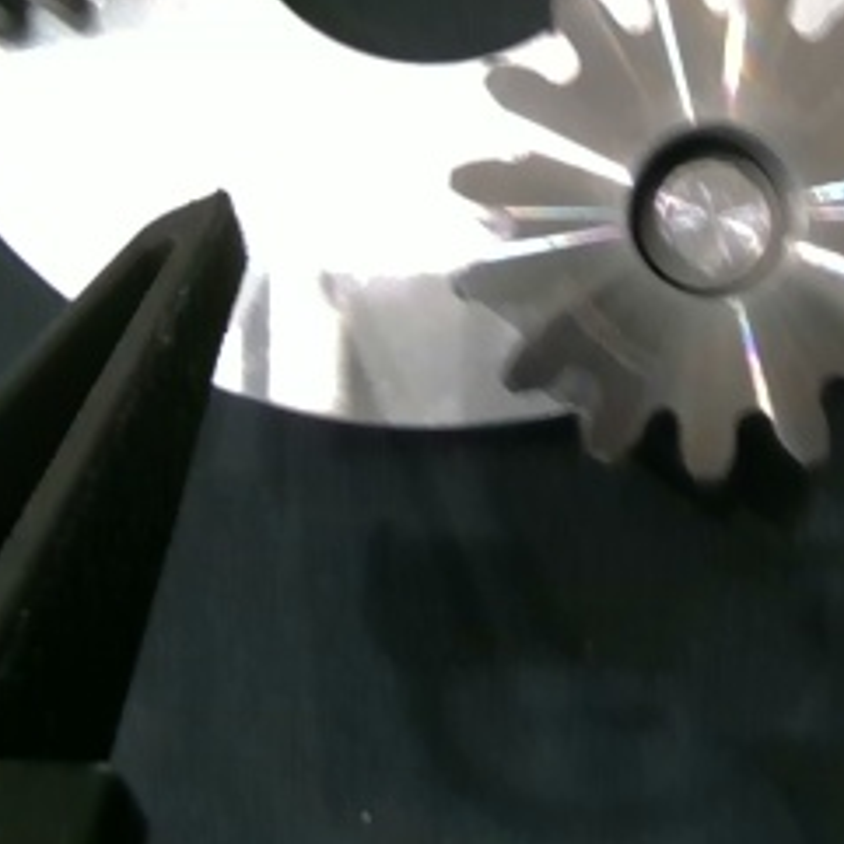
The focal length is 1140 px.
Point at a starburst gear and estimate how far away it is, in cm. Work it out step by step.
Pixel: (698, 278)
Edge pixels: (704, 478), (720, 16)
Size in the image = √((720 − 704)² + (478 − 16)²) = 462 px
Real size ≈ 4.4 cm
Depth = focal length × real size ÷ size in the image = 1140 × 4.4 ÷ 462 = 10.9 cm
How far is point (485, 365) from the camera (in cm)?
14.2
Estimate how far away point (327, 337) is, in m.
0.14
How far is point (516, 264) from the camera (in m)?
0.11
